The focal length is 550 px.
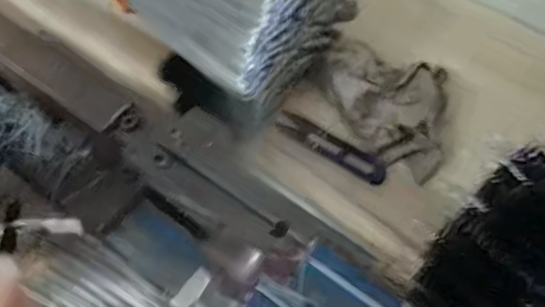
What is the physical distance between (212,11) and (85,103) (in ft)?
0.460

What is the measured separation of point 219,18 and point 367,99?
155mm

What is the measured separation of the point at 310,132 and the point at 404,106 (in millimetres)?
90

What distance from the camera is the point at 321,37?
530mm

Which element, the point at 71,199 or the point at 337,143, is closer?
the point at 71,199

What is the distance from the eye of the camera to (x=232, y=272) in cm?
29.4

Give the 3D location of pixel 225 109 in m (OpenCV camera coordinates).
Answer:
(-0.042, -0.040, 0.497)

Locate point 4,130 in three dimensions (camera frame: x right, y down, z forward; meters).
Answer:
(-0.227, -0.019, 0.468)

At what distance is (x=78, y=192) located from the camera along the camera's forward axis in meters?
0.444

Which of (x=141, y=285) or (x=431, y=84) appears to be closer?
(x=141, y=285)

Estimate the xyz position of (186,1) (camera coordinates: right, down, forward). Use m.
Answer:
(-0.080, -0.141, 0.513)

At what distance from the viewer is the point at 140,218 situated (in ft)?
1.450

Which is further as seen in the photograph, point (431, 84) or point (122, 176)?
point (431, 84)

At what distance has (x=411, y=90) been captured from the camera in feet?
1.670

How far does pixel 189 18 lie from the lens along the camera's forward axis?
1.694 ft

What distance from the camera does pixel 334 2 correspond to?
52.0cm

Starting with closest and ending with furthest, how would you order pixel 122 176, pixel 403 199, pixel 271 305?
pixel 271 305, pixel 122 176, pixel 403 199

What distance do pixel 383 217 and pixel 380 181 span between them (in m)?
0.033

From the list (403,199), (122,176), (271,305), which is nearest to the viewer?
(271,305)

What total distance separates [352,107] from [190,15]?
0.567ft

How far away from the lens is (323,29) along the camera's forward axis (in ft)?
1.723

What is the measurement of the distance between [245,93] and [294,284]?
6.97 inches

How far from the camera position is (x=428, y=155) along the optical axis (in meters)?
0.497
